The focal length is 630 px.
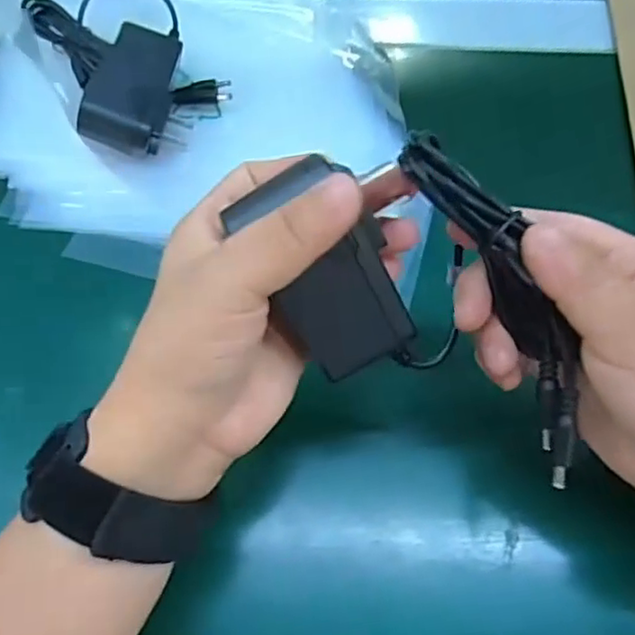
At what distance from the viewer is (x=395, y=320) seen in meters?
0.226

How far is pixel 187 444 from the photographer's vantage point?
210 mm

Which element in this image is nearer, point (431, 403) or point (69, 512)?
point (69, 512)

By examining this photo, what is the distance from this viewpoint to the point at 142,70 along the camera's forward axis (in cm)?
35.3

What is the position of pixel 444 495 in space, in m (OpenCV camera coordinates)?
(0.066, 0.093, 0.336)

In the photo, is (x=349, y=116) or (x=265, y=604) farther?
(x=349, y=116)

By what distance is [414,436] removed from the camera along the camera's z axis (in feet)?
1.131

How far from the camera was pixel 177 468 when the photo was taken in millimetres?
212

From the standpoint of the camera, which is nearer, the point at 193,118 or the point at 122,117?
the point at 122,117

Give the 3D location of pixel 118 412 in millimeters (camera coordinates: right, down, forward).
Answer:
(-66, 31, 205)

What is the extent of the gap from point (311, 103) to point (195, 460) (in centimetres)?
24.8

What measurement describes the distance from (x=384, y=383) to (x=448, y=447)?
47mm

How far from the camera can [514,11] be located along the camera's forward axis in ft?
1.503

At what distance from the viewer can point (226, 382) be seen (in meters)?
0.204

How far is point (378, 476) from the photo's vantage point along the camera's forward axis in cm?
34.5

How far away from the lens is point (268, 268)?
19.1cm

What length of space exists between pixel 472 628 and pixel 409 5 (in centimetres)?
39.7

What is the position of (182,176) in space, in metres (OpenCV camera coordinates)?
(-0.079, -0.083, 0.362)

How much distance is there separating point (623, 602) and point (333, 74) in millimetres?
321

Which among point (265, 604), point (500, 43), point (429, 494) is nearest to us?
point (265, 604)

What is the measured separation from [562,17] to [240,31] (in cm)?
22.7

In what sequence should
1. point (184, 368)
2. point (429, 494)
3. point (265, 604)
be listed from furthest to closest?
point (429, 494)
point (265, 604)
point (184, 368)

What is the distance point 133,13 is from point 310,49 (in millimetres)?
114
